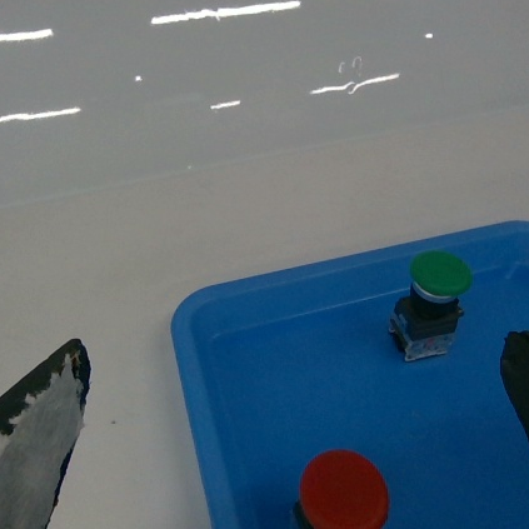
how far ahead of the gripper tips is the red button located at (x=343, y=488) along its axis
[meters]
~0.05 meters
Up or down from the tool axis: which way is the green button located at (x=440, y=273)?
Down
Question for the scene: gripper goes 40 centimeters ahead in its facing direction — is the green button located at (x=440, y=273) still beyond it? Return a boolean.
False
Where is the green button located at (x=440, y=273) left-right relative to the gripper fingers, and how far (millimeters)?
Right by 105 millimeters
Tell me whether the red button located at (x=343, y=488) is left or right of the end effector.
Right
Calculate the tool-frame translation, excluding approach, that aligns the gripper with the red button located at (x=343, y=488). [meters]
Right by 0.03 meters and down by 0.13 meters
